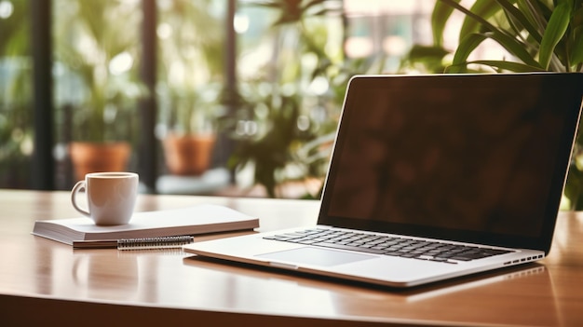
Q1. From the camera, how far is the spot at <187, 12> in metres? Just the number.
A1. 4.73

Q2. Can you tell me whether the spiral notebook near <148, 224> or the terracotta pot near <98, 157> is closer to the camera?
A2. spiral notebook

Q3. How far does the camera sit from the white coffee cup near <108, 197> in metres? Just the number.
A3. 1.53

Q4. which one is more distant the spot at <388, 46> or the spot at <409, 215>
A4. spot at <388, 46>

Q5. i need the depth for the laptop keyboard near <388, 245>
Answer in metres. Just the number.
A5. 1.39

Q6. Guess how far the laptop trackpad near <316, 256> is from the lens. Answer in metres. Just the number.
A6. 1.33

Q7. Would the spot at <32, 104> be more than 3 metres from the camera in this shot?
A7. Yes

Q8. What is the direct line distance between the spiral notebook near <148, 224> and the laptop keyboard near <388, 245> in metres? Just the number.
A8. 0.33

